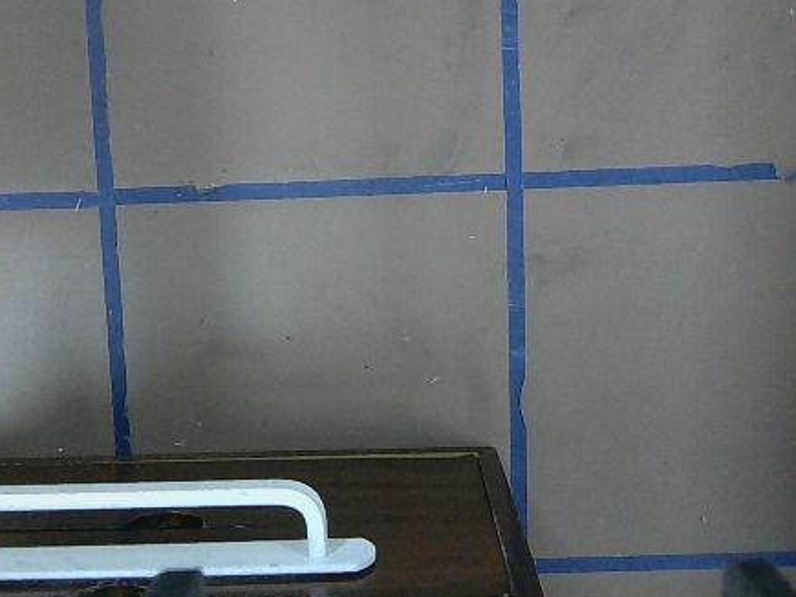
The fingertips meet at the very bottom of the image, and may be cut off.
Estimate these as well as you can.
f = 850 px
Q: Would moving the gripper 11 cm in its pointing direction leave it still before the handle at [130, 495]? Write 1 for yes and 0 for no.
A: 1
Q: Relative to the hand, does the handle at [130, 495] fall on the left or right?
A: Left.
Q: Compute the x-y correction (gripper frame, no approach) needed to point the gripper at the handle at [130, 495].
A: Left 12.9 cm, down 6.0 cm.
